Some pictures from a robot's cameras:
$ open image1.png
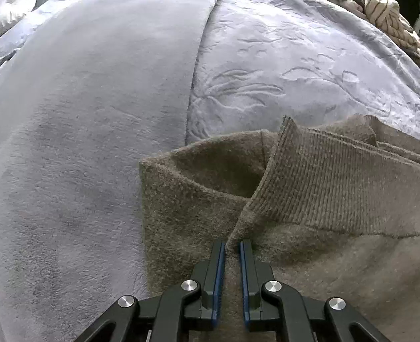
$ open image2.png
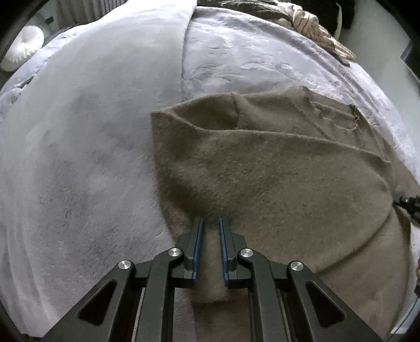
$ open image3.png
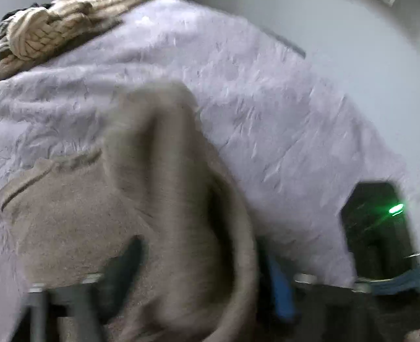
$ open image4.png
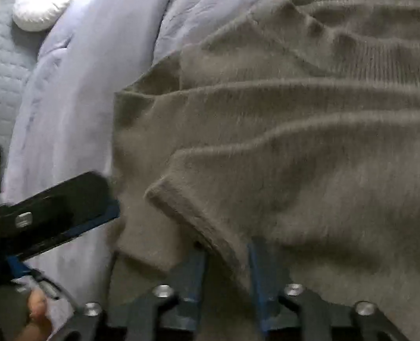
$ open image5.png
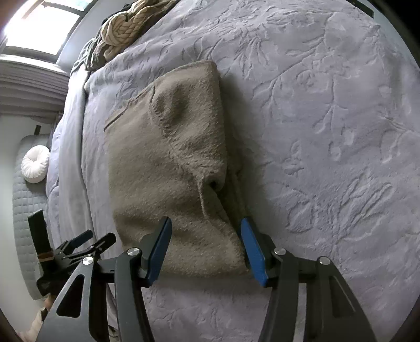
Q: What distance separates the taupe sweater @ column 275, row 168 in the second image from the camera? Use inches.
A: 5.3 in
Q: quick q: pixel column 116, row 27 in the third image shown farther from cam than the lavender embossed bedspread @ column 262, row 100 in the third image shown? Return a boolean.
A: true
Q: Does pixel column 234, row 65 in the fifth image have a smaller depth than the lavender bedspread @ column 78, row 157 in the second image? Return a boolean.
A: false
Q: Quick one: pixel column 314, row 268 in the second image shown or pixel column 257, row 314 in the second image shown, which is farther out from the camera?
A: pixel column 314, row 268 in the second image shown
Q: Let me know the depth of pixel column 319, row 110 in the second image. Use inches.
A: 7.1 in
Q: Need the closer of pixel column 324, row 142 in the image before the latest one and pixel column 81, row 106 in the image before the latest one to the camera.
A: pixel column 324, row 142 in the image before the latest one
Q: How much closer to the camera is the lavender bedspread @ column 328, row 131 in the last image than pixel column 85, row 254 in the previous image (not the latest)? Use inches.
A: 5.7 in
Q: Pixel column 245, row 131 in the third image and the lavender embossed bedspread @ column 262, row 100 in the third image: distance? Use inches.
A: 2.4 in
